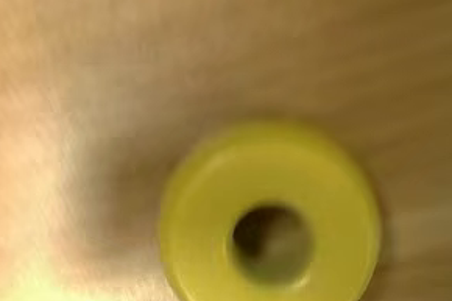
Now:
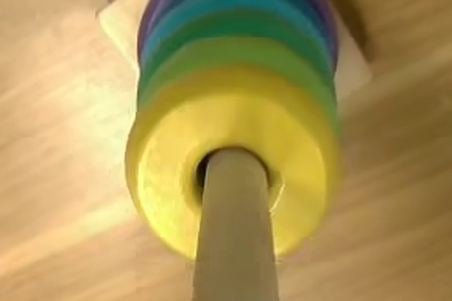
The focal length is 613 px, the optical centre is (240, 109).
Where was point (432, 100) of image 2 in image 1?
out of view
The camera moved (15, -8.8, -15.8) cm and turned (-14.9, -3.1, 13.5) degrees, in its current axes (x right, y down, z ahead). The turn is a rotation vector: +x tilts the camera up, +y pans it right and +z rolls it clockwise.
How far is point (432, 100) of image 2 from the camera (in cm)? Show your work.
Same point in image 1: out of view, so can't triangulate
Estimated depth ≈ 28.0 cm
